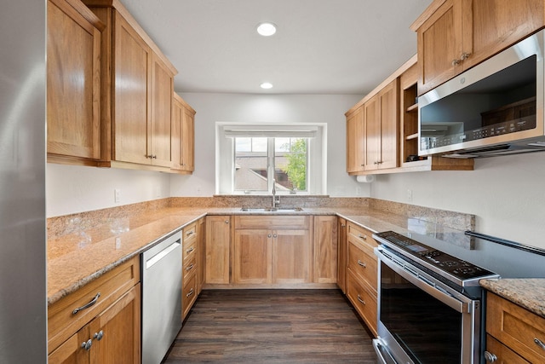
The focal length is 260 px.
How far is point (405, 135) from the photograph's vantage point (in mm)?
2105

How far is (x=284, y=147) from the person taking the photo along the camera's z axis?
3777mm

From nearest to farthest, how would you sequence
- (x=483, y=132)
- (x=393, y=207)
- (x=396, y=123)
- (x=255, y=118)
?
(x=483, y=132)
(x=396, y=123)
(x=393, y=207)
(x=255, y=118)

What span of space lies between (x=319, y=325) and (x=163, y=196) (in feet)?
7.54

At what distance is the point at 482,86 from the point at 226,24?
166 cm

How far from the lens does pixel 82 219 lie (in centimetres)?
183

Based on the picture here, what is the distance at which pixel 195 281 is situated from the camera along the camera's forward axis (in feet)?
8.48

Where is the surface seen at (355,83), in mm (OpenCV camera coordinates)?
(989, -1177, 3109)

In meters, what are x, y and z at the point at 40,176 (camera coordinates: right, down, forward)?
(-0.53, -0.01, 0.60)

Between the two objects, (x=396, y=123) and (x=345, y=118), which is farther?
(x=345, y=118)

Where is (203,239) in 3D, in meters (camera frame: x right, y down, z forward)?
(-0.76, 0.65, 2.91)

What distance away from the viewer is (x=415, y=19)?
6.13 ft

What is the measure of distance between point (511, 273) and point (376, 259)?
999 millimetres

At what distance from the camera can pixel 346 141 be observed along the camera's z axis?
139 inches

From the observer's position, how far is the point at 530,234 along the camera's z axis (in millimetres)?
1441

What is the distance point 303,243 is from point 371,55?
80.2 inches

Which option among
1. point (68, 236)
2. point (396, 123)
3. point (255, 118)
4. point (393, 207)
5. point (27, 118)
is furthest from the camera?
point (255, 118)

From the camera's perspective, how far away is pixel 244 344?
201 centimetres

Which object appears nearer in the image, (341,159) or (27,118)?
(27,118)

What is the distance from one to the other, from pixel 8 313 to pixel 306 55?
2.51 meters

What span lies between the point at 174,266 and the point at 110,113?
3.76 feet

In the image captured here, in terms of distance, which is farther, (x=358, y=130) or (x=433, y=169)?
(x=358, y=130)

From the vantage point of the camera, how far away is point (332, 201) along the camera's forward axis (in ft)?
11.6
